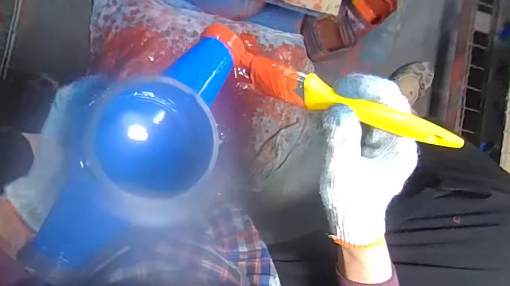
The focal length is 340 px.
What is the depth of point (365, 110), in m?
0.254
